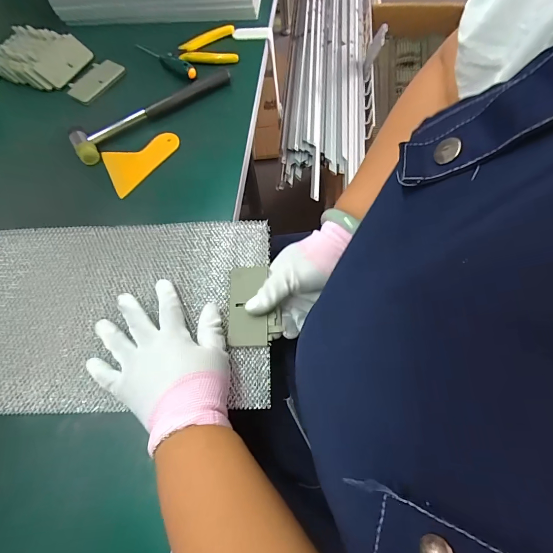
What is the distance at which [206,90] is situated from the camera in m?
0.465

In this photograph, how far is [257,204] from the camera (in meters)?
1.275

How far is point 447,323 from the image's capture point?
151 mm

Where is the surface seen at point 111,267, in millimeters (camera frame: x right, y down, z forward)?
(-187, -10, 373)

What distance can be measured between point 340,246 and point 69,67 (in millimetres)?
526

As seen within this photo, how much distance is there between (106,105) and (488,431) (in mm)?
580

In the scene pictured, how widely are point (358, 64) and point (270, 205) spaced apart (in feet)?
2.119

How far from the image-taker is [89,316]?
35.2cm

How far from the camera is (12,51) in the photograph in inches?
19.40

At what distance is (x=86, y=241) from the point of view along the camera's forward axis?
383mm

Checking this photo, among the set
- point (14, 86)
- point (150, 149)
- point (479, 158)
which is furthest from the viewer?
point (14, 86)

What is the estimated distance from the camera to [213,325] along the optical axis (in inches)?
12.57

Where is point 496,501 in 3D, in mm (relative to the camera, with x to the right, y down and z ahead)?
(75, 76, 111)

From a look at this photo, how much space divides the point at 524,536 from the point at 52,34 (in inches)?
29.18

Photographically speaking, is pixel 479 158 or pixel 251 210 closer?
pixel 479 158

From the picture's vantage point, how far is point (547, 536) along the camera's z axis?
98mm

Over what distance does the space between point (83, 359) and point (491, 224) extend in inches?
14.31

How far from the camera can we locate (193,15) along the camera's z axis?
53.6 cm

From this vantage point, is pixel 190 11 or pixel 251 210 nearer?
pixel 190 11

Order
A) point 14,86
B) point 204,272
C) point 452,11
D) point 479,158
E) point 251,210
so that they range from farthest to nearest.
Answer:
point 251,210, point 452,11, point 14,86, point 204,272, point 479,158

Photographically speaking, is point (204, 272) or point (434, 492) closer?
point (434, 492)

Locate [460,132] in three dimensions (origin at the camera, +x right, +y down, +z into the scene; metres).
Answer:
(0.097, -0.076, 0.173)

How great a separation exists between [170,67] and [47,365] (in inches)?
17.08
